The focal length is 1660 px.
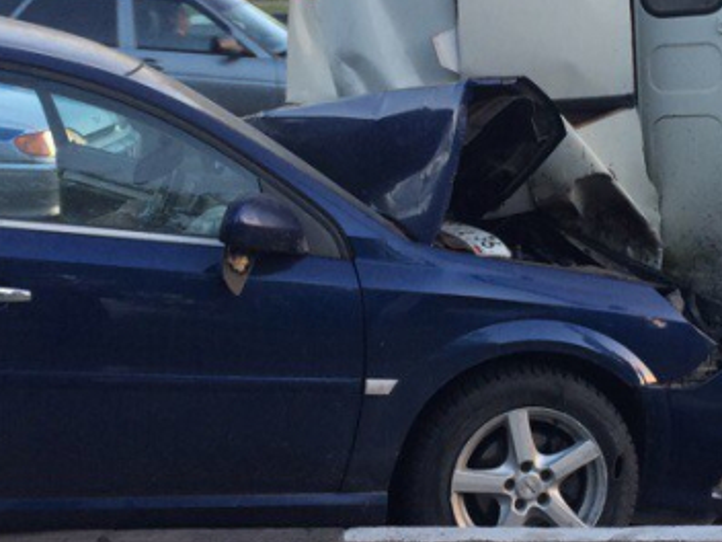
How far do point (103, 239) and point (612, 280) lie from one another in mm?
1571

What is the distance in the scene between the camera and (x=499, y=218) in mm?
6044

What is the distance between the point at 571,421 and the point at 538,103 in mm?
1274

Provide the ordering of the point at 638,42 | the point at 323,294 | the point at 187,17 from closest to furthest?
the point at 323,294 < the point at 638,42 < the point at 187,17

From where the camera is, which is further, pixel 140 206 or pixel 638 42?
pixel 638 42

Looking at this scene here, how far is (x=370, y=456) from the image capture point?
498cm

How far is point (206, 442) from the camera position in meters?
4.91

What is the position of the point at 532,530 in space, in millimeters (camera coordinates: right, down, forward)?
(508, 770, 4911)

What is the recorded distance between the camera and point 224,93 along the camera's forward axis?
11962mm

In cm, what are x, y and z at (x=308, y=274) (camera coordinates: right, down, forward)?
(-15, 1, 487)

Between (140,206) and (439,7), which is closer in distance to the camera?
(140,206)

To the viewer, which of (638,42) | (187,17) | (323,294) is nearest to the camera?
(323,294)

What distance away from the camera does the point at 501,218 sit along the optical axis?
605cm

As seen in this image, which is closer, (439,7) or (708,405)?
(708,405)

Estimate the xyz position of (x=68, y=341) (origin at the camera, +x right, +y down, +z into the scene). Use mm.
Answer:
(-820, 199, 4798)

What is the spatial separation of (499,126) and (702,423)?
1353 mm

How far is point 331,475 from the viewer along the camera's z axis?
500 centimetres

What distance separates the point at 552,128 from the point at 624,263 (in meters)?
0.54

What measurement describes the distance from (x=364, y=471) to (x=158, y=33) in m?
7.70

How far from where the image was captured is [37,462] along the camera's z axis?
193 inches

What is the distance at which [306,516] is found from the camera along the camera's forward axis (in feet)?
16.6

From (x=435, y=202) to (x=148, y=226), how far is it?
2.89ft

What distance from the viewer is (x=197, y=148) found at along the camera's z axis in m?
4.93
